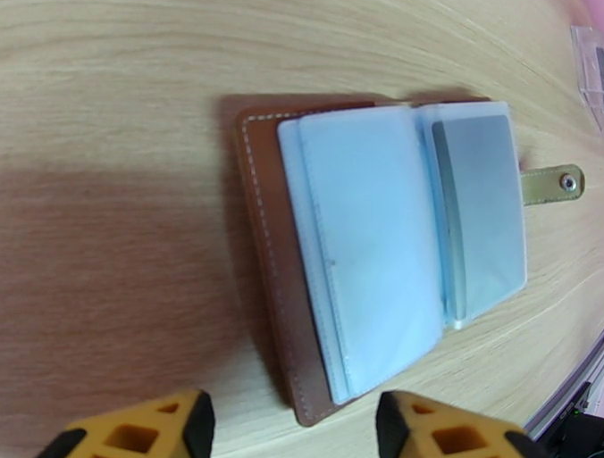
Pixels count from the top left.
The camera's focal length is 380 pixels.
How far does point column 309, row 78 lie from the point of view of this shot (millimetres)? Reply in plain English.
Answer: The distance between the lens and point column 309, row 78 is 123 mm.
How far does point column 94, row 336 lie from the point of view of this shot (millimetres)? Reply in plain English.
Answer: The distance between the lens and point column 94, row 336 is 91 mm.
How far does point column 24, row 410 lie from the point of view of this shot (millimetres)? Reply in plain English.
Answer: The distance between the lens and point column 24, row 410 is 78 mm.
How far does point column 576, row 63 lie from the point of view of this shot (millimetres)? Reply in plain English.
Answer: The distance between the lens and point column 576, row 63 is 297 mm.
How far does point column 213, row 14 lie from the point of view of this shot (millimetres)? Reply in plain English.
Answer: The distance between the lens and point column 213, row 14 is 104 mm.
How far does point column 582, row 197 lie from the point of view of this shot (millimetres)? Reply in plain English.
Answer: The distance between the lens and point column 582, row 197 is 278 mm.
